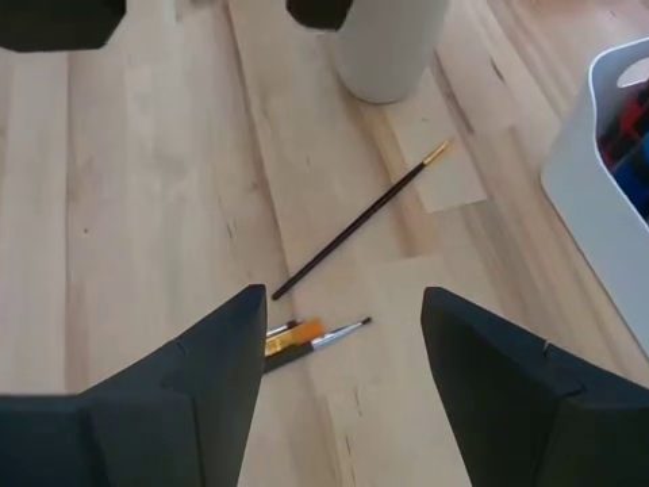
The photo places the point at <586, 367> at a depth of 0.067 meters.
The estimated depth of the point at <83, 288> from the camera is 0.266 meters.
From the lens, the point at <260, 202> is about 0.288 meters away.
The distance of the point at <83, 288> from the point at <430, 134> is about 0.249 meters.
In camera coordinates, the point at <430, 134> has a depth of 0.305 meters.
